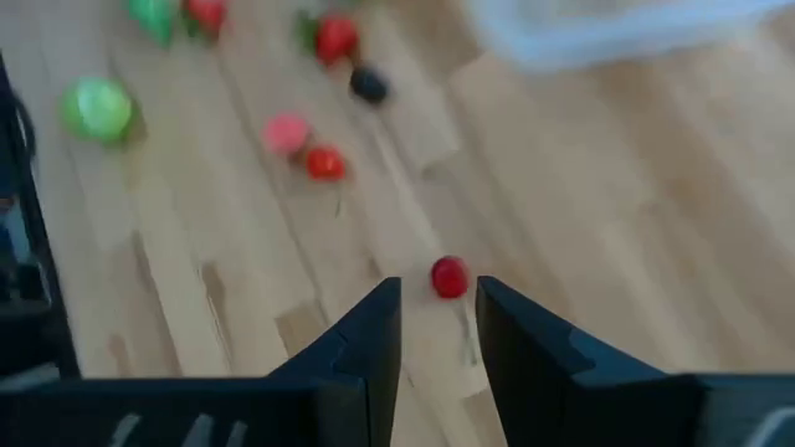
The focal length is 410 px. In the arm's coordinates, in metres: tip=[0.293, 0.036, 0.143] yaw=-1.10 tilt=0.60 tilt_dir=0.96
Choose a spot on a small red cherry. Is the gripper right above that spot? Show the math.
Small red cherry: at (449, 276)
Where the gripper would land: (494, 294)
Error right in the picture ≈ -0.026 m
Error up in the picture ≈ 0.010 m
Picture right, in the arm's axes = (cos(yaw), sin(yaw)) = (cos(-1.10), sin(-1.10)) = (0.454, -0.891)
Picture up, in the arm's axes = (-sin(yaw), cos(yaw)) = (0.891, 0.454)
Move = error right · picture right + error up · picture up = -0.026 · (0.454, -0.891) + 0.010 · (0.891, 0.454) = (-0.003, 0.028) m
Goal = tip + move = (0.293, 0.036) + (-0.003, 0.028) = (0.290, 0.064) m
Length of the move = √((-0.003)² + 0.028²) = 0.028 m
Lined up (within 0.02 m)? 0.028 ≥ 0.02, so no
